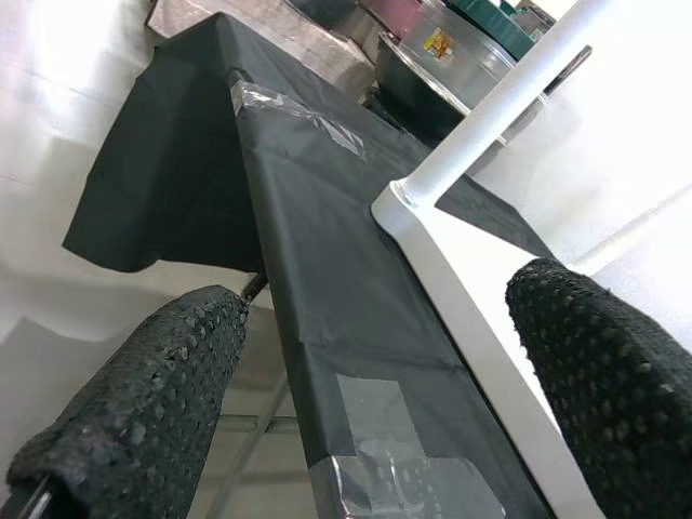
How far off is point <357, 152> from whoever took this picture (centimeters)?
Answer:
57.1cm
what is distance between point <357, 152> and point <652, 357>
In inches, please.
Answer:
20.8in
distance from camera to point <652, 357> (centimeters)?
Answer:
6.5cm
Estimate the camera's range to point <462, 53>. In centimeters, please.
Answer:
100.5cm
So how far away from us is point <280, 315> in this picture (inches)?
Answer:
11.5in
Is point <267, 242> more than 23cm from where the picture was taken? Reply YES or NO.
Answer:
YES
